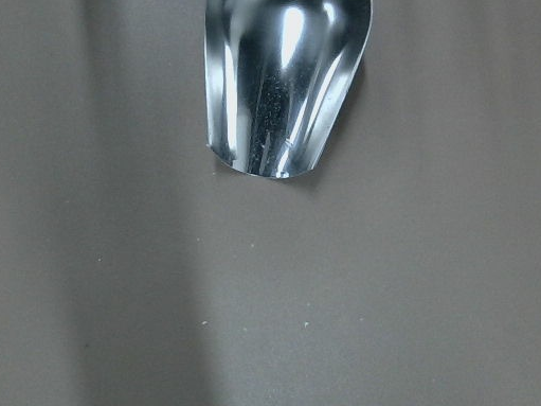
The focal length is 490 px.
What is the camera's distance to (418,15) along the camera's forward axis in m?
0.317

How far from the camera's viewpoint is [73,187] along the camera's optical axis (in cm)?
32.1

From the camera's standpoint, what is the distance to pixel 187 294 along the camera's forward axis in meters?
0.327

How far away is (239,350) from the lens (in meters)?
0.330

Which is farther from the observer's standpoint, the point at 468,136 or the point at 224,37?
the point at 468,136

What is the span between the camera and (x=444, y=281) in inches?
12.95

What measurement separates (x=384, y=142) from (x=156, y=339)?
7.88 inches

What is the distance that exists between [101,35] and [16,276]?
168mm

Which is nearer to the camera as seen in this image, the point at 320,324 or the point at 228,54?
the point at 228,54

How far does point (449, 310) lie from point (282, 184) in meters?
0.139

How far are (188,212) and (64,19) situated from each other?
0.150 metres

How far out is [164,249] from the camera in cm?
32.5

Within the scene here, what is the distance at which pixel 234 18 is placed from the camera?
29.3cm

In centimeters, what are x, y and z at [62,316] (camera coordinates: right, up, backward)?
(-13.8, -7.5, -32.7)

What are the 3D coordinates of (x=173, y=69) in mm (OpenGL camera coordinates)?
(-64, 88, -317)

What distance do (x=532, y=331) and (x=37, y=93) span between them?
36.3 cm

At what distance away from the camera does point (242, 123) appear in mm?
303

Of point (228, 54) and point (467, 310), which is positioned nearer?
point (228, 54)

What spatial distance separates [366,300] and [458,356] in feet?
0.238

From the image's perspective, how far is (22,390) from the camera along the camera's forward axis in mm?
329

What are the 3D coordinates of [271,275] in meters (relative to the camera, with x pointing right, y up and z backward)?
(0.001, -0.048, -0.327)
